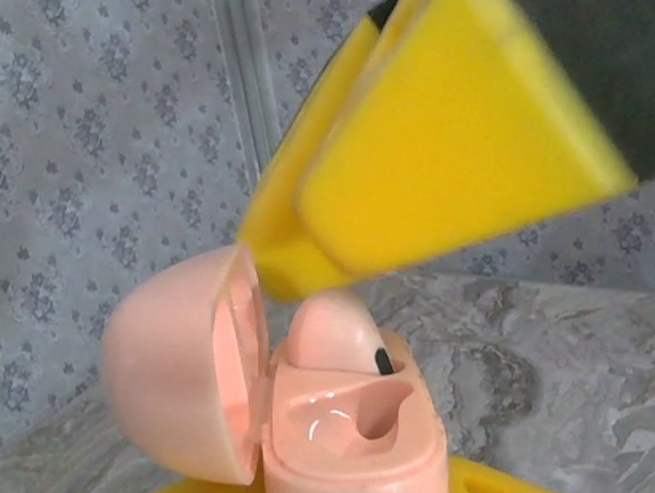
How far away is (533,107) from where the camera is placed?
7.2cm

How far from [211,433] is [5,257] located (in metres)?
0.587

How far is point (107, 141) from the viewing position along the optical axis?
26.51 inches

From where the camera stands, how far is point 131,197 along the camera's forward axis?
70.6cm

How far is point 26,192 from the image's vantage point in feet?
1.952

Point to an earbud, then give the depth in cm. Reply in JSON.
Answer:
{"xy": [332, 331], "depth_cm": 8.4}

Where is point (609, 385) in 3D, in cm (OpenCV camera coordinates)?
(23.8, 11.7, 51.5)

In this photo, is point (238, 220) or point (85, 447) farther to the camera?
point (238, 220)

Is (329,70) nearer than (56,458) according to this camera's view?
Yes

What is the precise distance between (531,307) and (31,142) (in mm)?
520

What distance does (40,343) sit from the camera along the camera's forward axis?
0.615 m

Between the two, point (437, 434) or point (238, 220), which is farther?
point (238, 220)

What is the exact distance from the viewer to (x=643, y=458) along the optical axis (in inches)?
17.17

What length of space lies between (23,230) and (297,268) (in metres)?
0.556

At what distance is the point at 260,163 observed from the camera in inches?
34.74

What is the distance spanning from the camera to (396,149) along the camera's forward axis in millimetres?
77

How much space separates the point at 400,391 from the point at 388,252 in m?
0.018

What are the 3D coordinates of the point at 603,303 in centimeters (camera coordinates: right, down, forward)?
(28.4, 5.9, 63.1)
